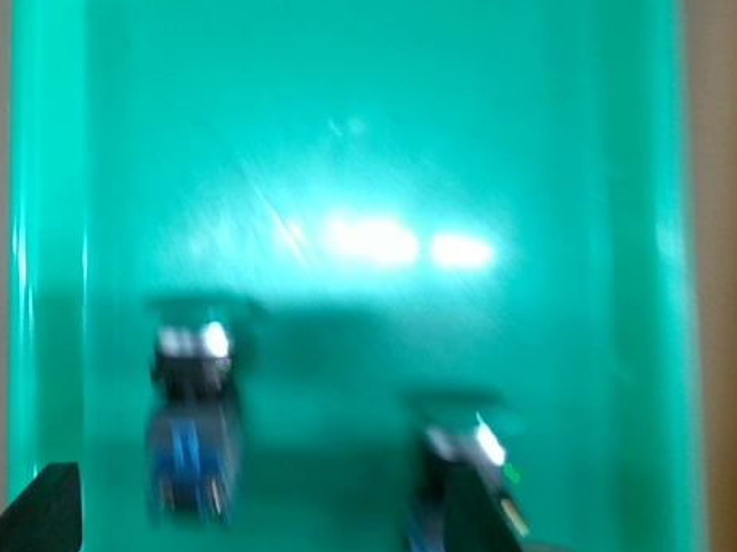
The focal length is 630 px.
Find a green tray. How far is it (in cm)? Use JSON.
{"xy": [345, 76], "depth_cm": 26.3}
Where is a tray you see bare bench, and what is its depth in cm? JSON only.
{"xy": [161, 158], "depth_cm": 26.4}
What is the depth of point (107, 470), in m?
0.262
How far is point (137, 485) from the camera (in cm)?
26.1
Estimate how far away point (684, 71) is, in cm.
25.9
